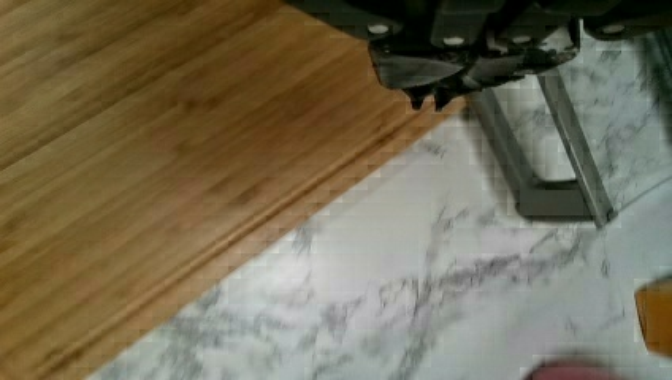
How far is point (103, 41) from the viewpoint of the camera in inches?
13.10

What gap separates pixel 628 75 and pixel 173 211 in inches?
15.55

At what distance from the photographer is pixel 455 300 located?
1.243ft

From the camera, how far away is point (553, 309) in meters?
0.393

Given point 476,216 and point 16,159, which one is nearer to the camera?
point 16,159

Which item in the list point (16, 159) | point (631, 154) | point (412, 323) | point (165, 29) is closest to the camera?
point (16, 159)

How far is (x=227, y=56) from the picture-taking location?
1.143ft

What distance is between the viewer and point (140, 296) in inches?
12.65

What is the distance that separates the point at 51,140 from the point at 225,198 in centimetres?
11.7

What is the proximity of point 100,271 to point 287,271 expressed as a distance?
12.3 centimetres

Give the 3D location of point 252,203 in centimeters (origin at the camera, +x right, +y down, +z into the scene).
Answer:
(-6.3, 1.3, 34.0)

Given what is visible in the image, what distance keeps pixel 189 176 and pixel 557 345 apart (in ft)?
1.021

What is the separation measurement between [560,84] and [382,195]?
146mm

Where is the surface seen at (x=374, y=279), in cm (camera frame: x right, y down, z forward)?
(2.4, 7.1, 36.9)

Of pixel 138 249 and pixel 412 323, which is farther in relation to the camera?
pixel 412 323

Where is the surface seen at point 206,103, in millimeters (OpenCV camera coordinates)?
(-95, -57, 342)

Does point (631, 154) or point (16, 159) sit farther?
point (631, 154)

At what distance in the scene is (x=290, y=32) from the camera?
0.359 metres

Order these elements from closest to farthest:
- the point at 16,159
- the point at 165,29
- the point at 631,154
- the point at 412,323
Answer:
the point at 16,159 → the point at 165,29 → the point at 412,323 → the point at 631,154

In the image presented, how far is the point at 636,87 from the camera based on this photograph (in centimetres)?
43.0

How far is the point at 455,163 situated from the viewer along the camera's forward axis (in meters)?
0.392

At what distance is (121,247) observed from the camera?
0.322m

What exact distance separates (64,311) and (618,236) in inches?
16.63
